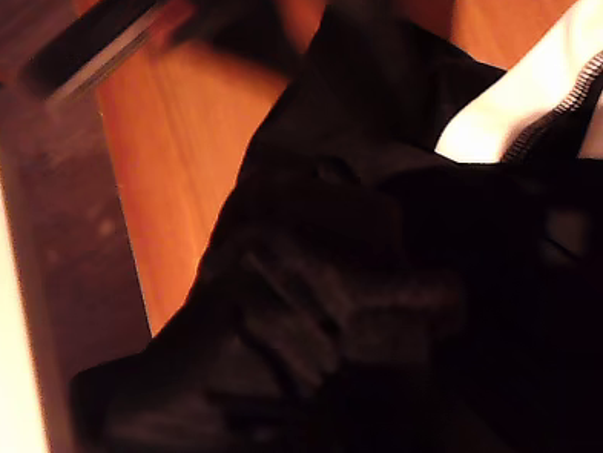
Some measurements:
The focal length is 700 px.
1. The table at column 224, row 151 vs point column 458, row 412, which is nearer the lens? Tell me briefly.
The closer one is point column 458, row 412.
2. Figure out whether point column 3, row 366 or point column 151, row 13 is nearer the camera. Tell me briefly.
Point column 151, row 13, I think.
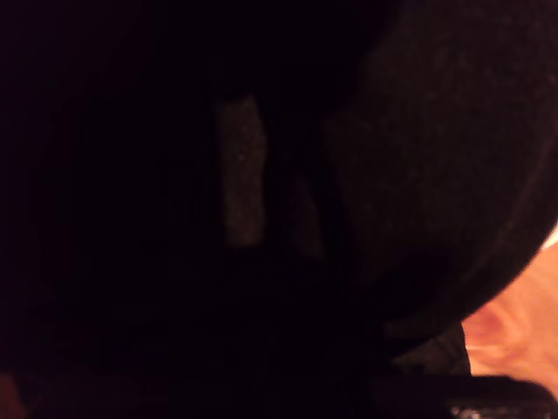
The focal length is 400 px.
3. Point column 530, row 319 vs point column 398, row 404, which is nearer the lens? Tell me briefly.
The closer one is point column 398, row 404.
